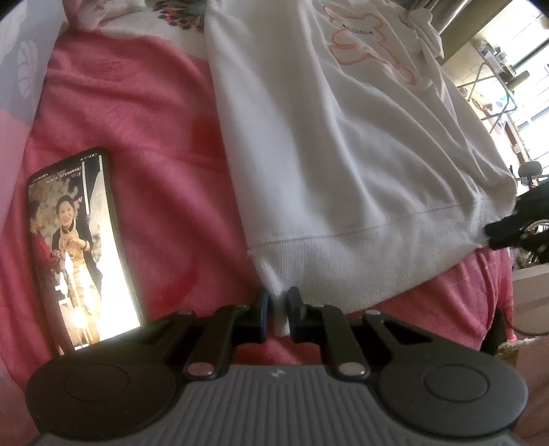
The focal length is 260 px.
Give me the depth of point column 438, row 194. A rough figure will do.
Answer: 215 mm
Which is further off, point column 394, row 430 or point column 250, row 70?
Answer: Point column 250, row 70
Say the depth of point column 415, row 99. A rough figure will do.
Answer: 253 mm
Estimate how far from the lens point column 460, row 86 is. A rough figure will do.
Answer: 1455 mm
What distance is there between point column 394, row 430 and point column 438, row 194? A rough figure will do.
Answer: 237 mm
What's the distance from my viewpoint to point column 481, row 173? A rough figure will do.
Answer: 259 mm
